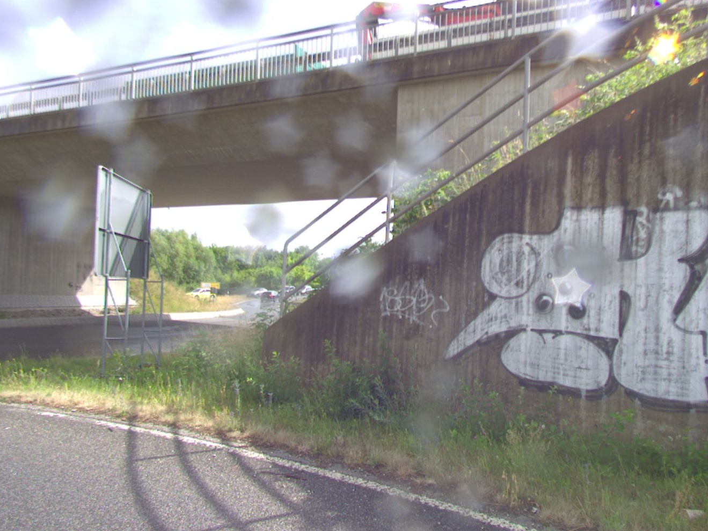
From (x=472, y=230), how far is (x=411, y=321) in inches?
53.1

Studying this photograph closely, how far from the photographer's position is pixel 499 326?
5935mm

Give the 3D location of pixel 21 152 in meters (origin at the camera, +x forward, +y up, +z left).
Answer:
(18.87, 3.65, 11.05)

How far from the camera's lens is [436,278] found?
6574mm

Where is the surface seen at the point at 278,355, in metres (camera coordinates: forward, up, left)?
(6.63, -1.08, 0.91)

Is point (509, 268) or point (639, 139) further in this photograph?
point (509, 268)

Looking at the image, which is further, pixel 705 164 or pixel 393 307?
pixel 393 307

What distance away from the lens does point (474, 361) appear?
607cm

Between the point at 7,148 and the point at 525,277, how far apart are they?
1917cm

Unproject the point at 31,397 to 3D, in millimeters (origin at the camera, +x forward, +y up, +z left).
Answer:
(7518, -1737, 4325)

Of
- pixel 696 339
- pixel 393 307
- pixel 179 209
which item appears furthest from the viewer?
pixel 179 209

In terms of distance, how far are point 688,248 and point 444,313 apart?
2700 millimetres

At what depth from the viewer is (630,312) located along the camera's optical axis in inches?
197

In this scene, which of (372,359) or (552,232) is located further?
(372,359)

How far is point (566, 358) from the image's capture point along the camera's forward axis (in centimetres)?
540

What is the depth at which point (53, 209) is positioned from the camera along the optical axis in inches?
1078

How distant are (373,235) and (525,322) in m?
3.41

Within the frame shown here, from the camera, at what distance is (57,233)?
90.6ft

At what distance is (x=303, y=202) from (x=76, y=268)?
1296 centimetres

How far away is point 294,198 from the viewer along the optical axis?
2322 centimetres

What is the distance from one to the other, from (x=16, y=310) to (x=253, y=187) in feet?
42.6

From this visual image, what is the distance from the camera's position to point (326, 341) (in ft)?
24.6

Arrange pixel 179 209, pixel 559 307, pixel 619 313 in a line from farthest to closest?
pixel 179 209 > pixel 559 307 > pixel 619 313
